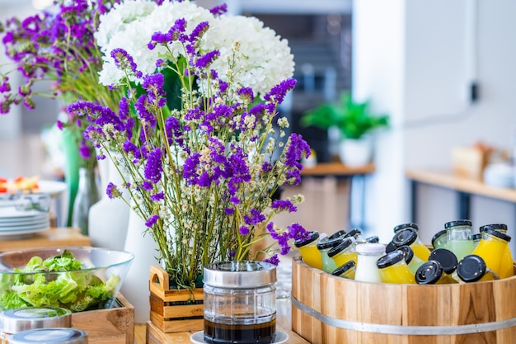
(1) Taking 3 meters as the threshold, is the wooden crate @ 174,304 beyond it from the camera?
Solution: no
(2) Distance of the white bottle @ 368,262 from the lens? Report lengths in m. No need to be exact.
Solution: 1.9 meters
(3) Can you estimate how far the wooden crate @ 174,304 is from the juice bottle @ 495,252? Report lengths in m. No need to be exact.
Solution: 0.6 meters
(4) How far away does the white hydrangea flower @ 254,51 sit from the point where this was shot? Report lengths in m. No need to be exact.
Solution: 2.2 meters
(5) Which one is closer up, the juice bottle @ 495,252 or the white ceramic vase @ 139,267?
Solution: the juice bottle
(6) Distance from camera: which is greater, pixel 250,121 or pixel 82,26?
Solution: pixel 82,26
